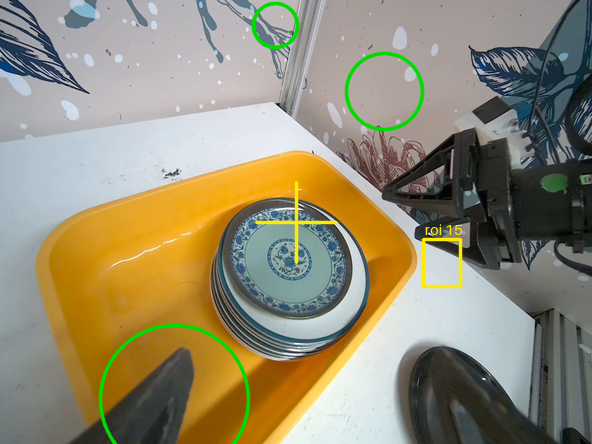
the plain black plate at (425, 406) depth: 0.270m.
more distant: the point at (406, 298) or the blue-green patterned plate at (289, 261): The point at (406, 298).
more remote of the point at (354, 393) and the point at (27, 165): The point at (27, 165).
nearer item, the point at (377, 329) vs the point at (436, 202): The point at (436, 202).
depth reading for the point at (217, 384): 0.245m.
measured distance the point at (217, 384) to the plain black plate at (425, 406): 0.223m.
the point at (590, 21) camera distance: 0.286m.
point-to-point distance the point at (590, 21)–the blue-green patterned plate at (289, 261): 0.468m.
